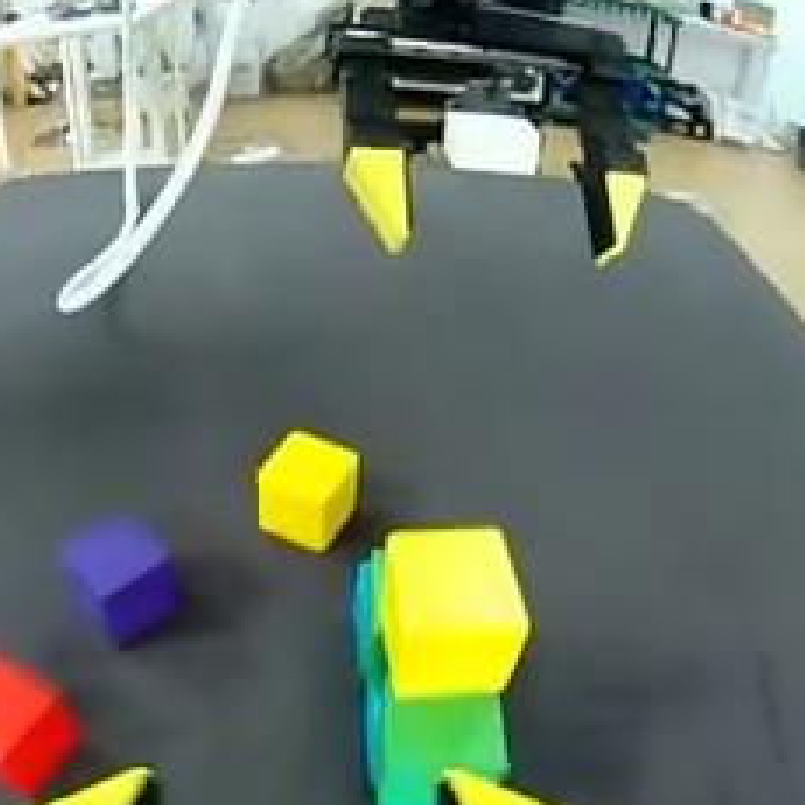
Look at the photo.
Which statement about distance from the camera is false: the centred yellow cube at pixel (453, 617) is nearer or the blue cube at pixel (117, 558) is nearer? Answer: the blue cube is nearer
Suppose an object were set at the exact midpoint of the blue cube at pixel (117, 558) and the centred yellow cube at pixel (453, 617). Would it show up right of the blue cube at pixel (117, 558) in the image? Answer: yes
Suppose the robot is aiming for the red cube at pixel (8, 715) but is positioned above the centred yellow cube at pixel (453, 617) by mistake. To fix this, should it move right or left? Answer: left
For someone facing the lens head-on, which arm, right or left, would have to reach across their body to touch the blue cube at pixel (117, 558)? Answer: left
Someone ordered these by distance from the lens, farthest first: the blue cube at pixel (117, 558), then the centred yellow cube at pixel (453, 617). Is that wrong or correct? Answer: correct
